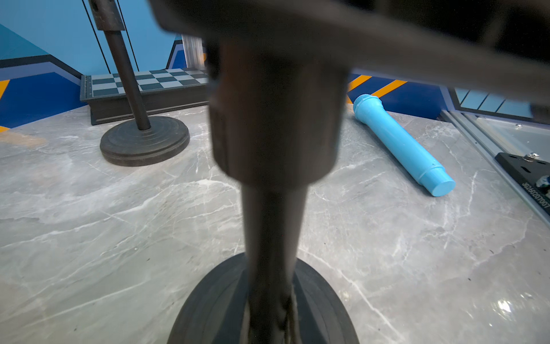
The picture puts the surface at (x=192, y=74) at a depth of 44.7 centimeters.
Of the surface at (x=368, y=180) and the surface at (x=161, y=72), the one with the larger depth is the surface at (x=161, y=72).
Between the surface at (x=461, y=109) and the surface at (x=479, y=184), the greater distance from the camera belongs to the surface at (x=461, y=109).
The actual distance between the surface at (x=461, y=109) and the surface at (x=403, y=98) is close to 13.3 centimeters.
